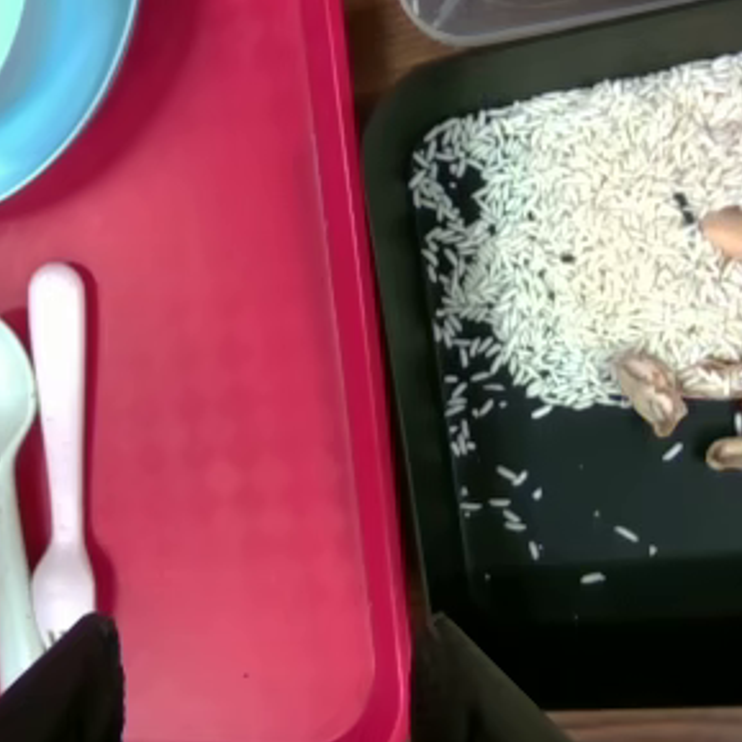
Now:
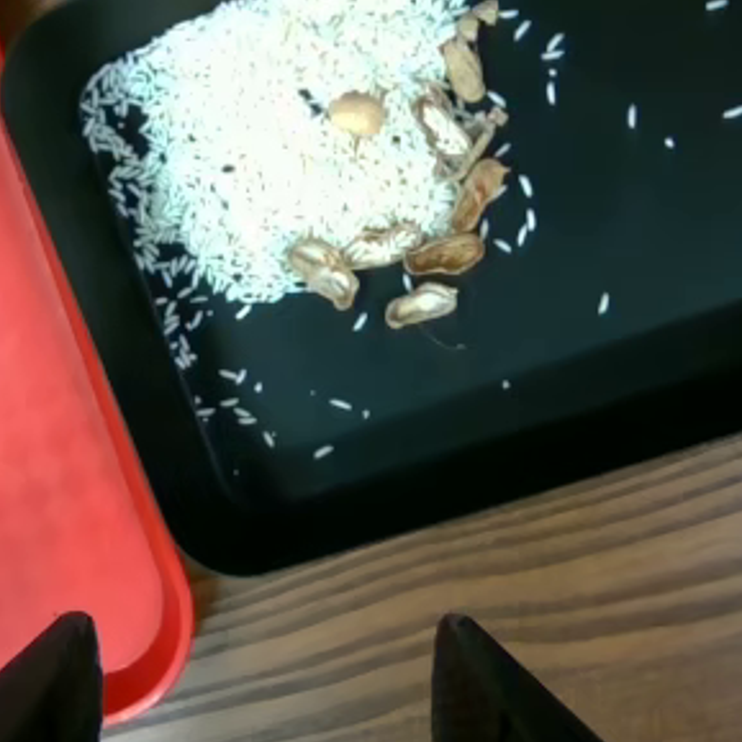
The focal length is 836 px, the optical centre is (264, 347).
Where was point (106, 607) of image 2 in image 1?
[304, 681]
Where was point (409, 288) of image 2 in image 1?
[740, 430]
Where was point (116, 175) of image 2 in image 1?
[434, 237]
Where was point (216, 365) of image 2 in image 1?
[496, 461]
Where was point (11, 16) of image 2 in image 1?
[364, 47]
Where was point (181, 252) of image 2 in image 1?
[486, 334]
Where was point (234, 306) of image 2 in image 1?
[533, 404]
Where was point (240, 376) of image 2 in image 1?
[519, 477]
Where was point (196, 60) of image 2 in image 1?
[558, 135]
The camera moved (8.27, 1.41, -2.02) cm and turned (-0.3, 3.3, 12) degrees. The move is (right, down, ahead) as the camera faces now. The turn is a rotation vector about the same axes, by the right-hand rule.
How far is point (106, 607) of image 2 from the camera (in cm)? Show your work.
In image 1: (304, 681)
Lens distortion: small
Without the rotation = (304, 681) rotated by (0.3, -3.3, -12) degrees = (324, 664)
Parallax in x = 324 - 106 = 218 px
Pixels from centre = 324 - 264 = 60 px
Depth = (focal length · move right - pixels from centre · move ahead) / parallax = (836 · 8.27 - 60 · (-2.02)) / 218 = (6913.72 - (-121.2)) / 218 = 7034.92 / 218 = 32.3 cm
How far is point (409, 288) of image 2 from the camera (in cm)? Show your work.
In image 1: (740, 430)
Lens distortion: small
Without the rotation = (740, 430) rotated by (0.3, -3.3, -12) degrees = (685, 330)
Parallax in x = 685 - 409 = 276 px
Pixels from centre = 685 - 264 = 421 px
Depth = (focal length · move right - pixels from centre · move ahead) / parallax = (836 · 8.27 - 421 · (-2.02)) / 276 = (6913.72 - (-850.42)) / 276 = 7764.14 / 276 = 28.1 cm
